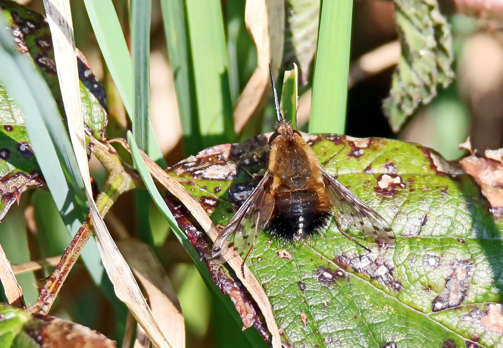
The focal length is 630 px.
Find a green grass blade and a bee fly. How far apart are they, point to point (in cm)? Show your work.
Green grass blade: at (163, 207), depth ≈ 5.7 cm
Bee fly: at (294, 199), depth ≈ 6.3 cm
Offset across the image ≈ 1.2 cm
Depth offset = 6.3 - 5.7 = 0.6 cm
Straight-line distance = √(offset across the image² + depth offset²) = √(1.2² + 0.6²) = 1.3 cm
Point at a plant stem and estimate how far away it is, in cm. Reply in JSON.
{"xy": [84, 233], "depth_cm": 5.5}
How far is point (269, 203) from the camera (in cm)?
6.4
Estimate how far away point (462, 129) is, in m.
0.08
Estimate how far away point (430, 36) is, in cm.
7.1
